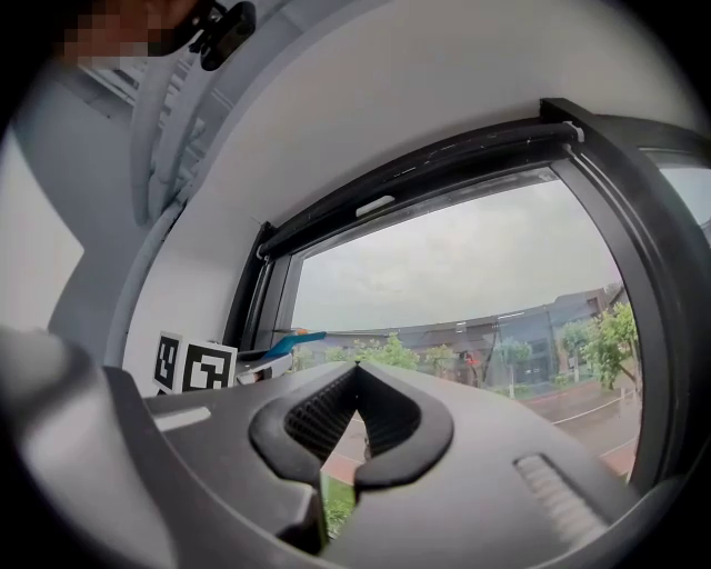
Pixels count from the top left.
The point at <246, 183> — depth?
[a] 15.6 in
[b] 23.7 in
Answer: [a]
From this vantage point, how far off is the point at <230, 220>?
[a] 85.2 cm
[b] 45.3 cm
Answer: [b]
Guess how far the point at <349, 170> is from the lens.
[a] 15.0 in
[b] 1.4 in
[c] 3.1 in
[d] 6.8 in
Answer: [a]
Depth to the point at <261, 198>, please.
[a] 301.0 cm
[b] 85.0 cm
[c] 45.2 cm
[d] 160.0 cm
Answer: [c]
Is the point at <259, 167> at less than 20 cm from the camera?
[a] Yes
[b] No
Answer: [b]
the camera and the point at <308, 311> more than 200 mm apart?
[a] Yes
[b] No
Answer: [a]
